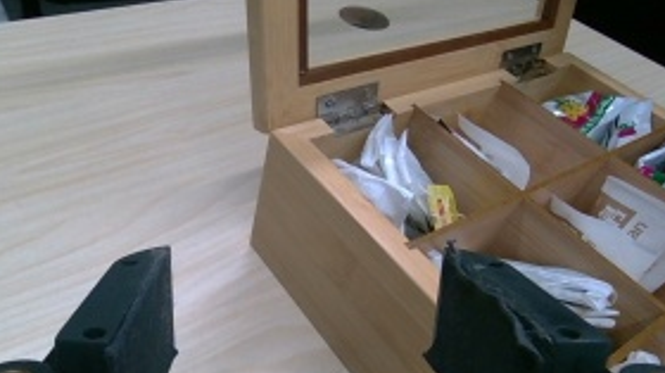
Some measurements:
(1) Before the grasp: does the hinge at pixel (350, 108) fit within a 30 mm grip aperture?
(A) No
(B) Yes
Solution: B
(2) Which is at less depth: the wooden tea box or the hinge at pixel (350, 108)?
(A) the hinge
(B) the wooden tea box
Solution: A
